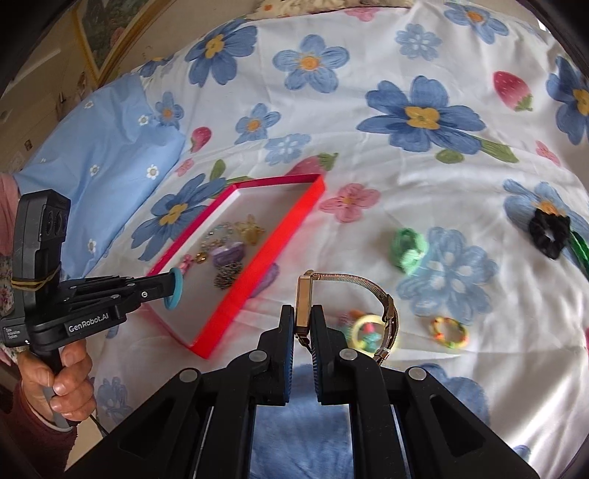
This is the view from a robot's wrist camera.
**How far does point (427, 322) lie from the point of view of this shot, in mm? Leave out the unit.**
159

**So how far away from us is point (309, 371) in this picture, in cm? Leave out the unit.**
15.9

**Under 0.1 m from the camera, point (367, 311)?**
no

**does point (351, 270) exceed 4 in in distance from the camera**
yes

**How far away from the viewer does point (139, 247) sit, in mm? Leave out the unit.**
440

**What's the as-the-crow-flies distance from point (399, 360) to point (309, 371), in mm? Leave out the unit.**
70

